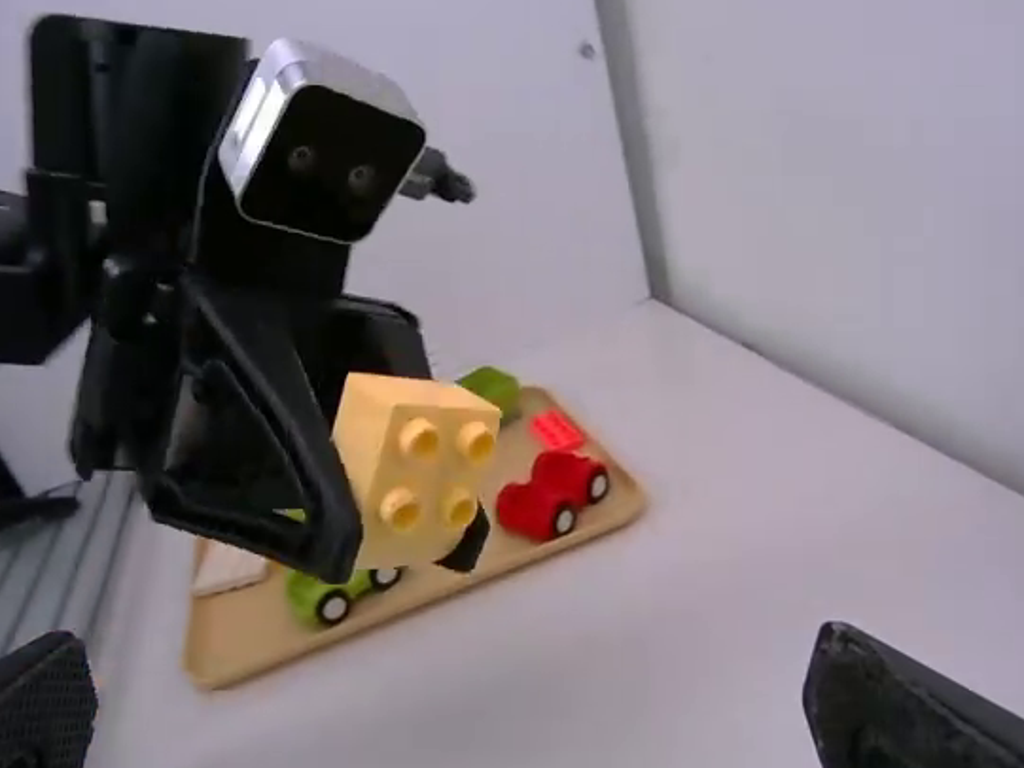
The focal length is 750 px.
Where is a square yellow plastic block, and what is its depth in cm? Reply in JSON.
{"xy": [415, 473], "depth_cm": 16.3}
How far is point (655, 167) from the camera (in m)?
0.857
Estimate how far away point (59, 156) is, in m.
0.246
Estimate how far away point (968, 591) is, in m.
0.433
